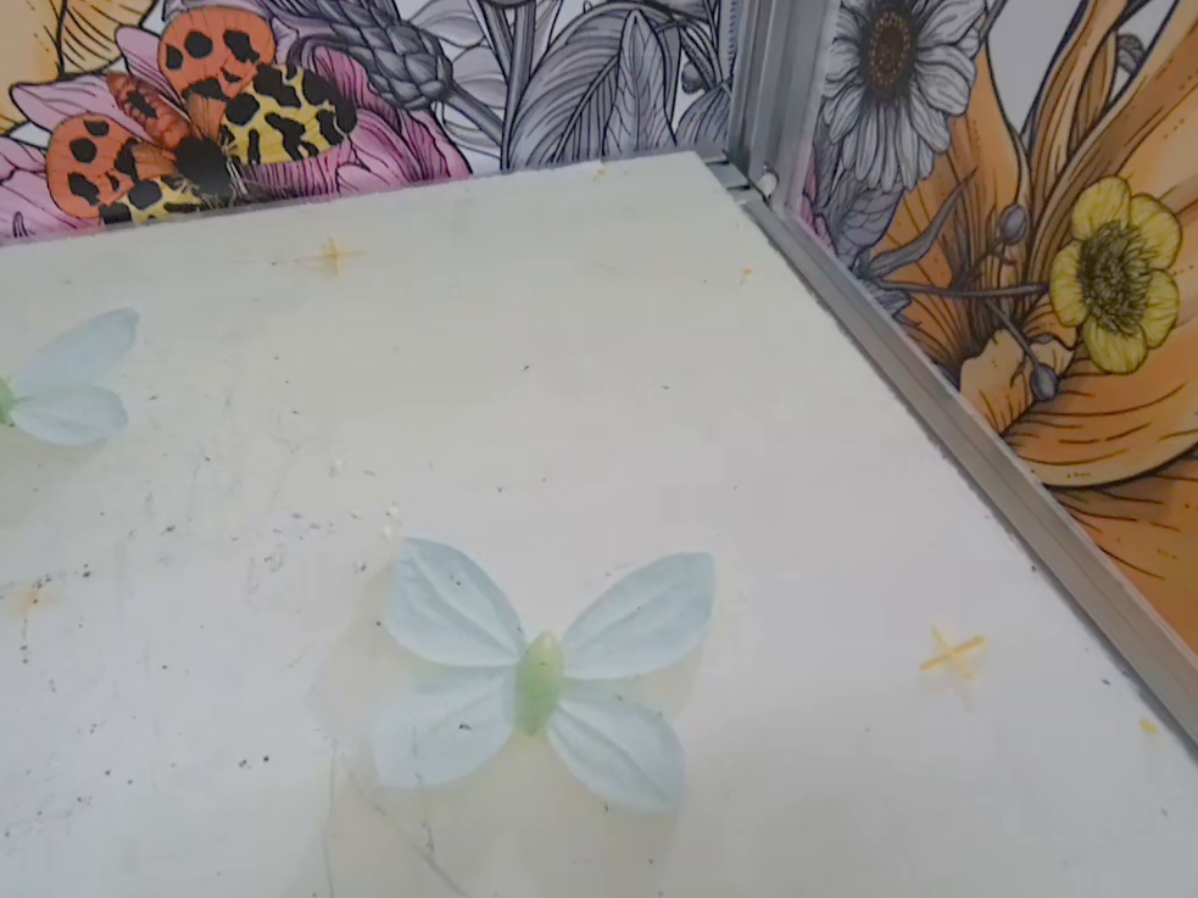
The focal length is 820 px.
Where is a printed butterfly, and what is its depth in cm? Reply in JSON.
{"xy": [230, 113], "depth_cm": 40.9}
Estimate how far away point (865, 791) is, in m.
0.217
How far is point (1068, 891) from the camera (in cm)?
20.1
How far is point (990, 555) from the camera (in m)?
0.268
